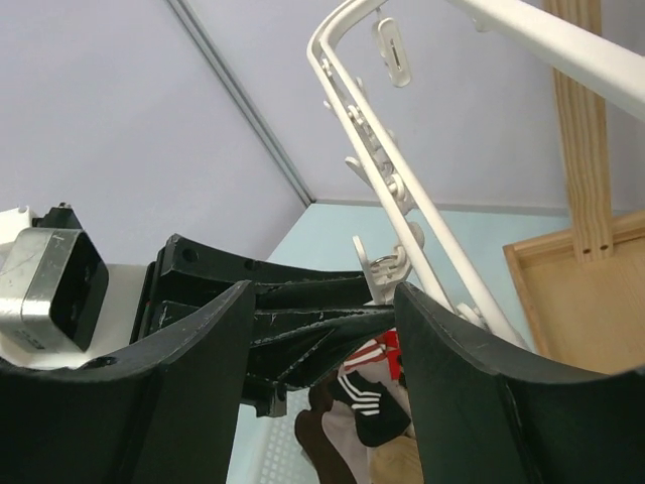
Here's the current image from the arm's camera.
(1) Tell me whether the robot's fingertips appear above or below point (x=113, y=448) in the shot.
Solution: Above.
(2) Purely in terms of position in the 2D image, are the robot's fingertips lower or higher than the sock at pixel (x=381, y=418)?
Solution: Higher.
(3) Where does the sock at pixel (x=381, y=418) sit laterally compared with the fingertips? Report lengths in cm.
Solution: Right 7.4 cm.
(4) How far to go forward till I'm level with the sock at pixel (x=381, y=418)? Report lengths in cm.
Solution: 6.9 cm.
